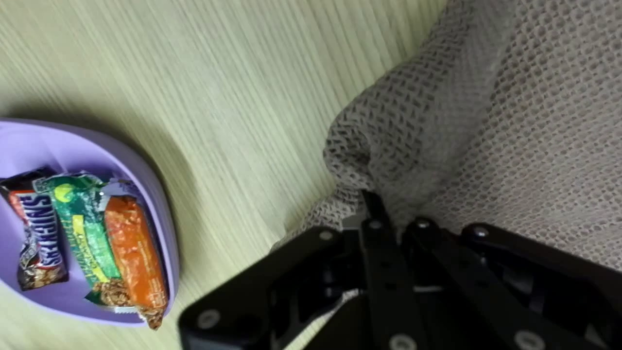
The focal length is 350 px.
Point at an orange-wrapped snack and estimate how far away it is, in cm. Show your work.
Position in the image: (134, 251)
Opposite edges: (118, 267), (158, 255)
Size in pixels = √((158 − 118)² + (267 − 255)²) = 42 px
Actual size ≈ 2.8 cm
Depth = focal length × actual size / size in pixels = 350 × 2.8 / 42 = 23.3 cm
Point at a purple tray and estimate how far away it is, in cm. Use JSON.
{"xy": [40, 144], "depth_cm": 26.6}
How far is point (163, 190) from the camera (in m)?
0.270
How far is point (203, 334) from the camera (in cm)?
7.9
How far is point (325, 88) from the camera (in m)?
0.209
